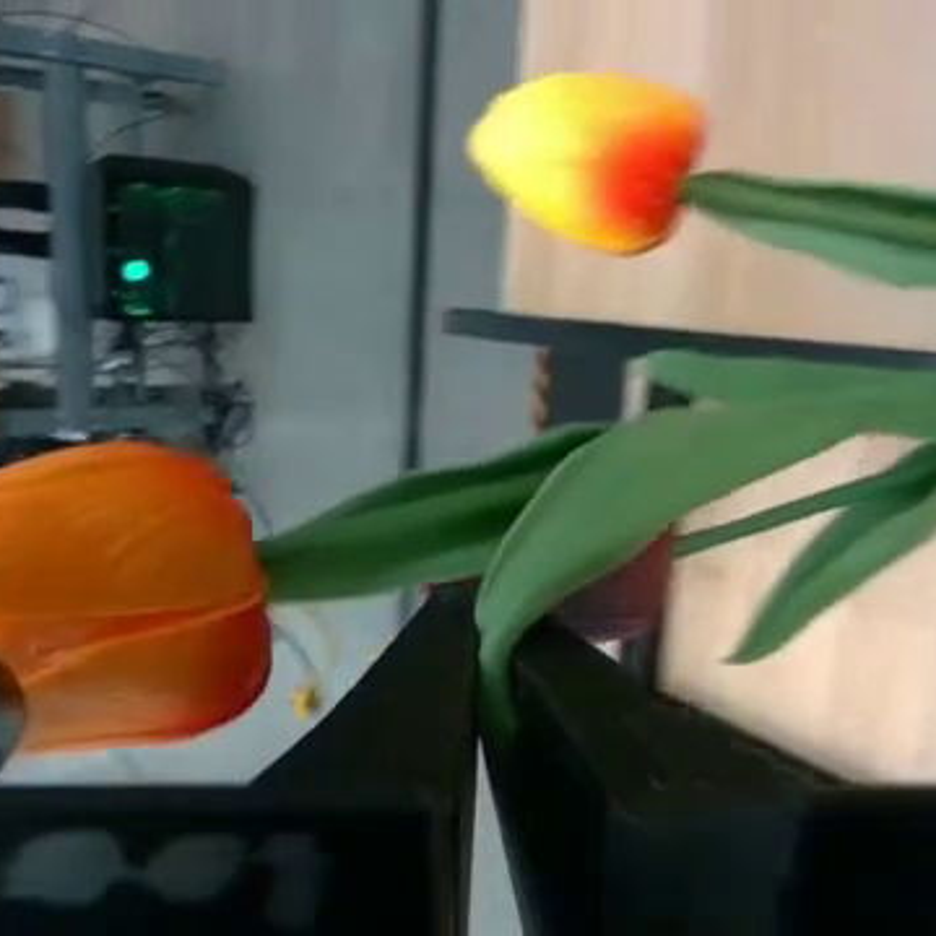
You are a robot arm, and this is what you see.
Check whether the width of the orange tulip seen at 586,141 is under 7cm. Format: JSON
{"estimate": true}
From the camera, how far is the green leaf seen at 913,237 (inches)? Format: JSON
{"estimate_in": 6.2}
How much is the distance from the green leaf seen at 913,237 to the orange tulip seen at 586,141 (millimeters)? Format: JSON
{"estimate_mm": 65}
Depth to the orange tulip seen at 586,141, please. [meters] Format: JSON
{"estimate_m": 0.162}
